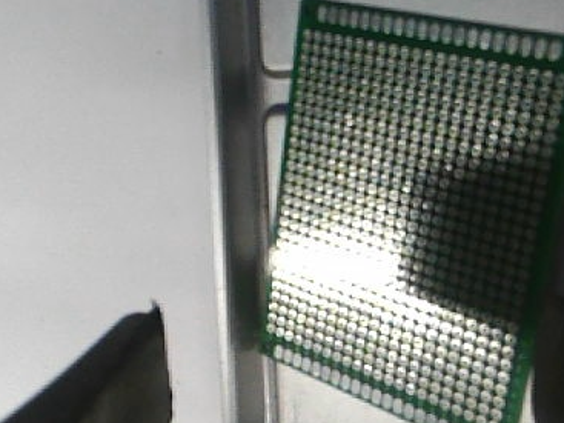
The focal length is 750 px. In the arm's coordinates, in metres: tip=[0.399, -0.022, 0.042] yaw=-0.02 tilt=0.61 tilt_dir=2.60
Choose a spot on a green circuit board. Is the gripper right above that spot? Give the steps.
Green circuit board: at (434, 129)
Where the gripper would land: (445, 308)
Gap right in the picture: about -0.002 m
Gap up in the picture: about 0.034 m
Picture right, in the arm's axes = (cos(yaw), sin(yaw)) = (cos(-0.02), sin(-0.02)) = (1.000, -0.020)
Picture up, in the arm's axes = (-sin(yaw), cos(yaw)) = (0.020, 1.000)
Move = gap right * picture right + gap up * picture up = -0.002 * (1.000, -0.020) + 0.034 * (0.020, 1.000) = (-0.001, 0.034) m
New position = tip + move = (0.399, -0.022) + (-0.001, 0.034) = (0.398, 0.012) m
Distance to move = sqrt((-0.001)^2 + 0.034^2) = 0.034 m
Lined up (within 0.02 m)? 0.034 >= 0.02, so no
